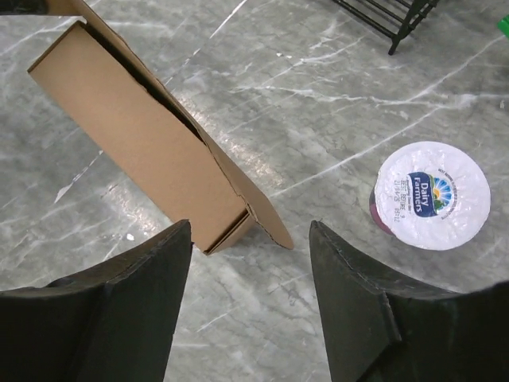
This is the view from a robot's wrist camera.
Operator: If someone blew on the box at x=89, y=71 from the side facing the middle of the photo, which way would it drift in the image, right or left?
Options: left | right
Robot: left
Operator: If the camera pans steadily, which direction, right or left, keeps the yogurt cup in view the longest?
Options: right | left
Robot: right
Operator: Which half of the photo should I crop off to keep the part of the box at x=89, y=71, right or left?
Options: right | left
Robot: right
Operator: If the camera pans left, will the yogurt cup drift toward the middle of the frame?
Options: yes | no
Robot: no
